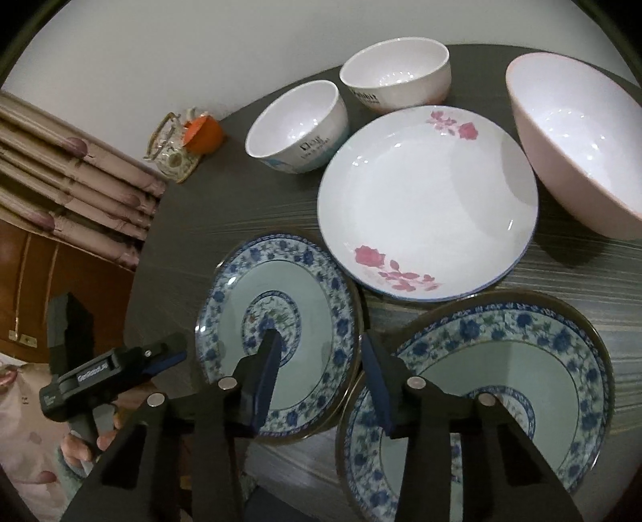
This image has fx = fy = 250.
<question>Does the orange cup at (205, 133) lie farther from the camera than the spot at pixel (155, 215)?</question>
<answer>no</answer>
<question>From where the camera stands, is the teapot at (173, 149) or the white flowered plate at (425, 201) closer?</question>
<answer>the white flowered plate</answer>
<question>does the spot at pixel (222, 187) exceed 730mm in distance from the camera</question>
<answer>no</answer>
<question>Straight-line distance, the orange cup at (205, 133) to the white flowered plate at (425, 201)?</question>
<answer>421mm</answer>
<question>Determine whether the spot at pixel (134, 238) is positioned at a distance of less than 600mm from the camera.</question>
<answer>no</answer>
<question>What's the distance to the spot at pixel (153, 301) from the camera position?</question>
<answer>408mm</answer>
